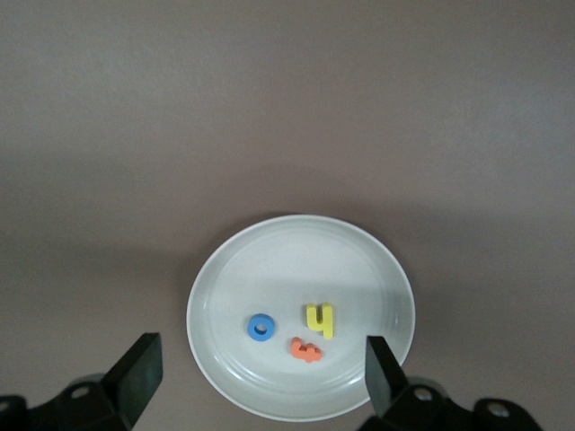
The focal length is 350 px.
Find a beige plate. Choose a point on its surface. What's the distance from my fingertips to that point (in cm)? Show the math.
Where the fingertips would meet: pixel (266, 343), depth ~ 16.4 cm
Beige plate: pixel (269, 260), depth ~ 31.0 cm
Ahead = object depth - fingertip depth = 31.0 - 16.4 = 14.6 cm
Right of the fingertips ~ -0.8 cm
Down from the fingertips ~ -2.1 cm
Total distance = sqrt(ahead**2 + right**2 + down**2) = sqrt(14.6**2 + (-0.8)**2 + (-2.1)**2) = 14.8 cm
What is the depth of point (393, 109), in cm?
28.7
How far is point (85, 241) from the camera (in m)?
0.309
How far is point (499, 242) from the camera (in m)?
0.313
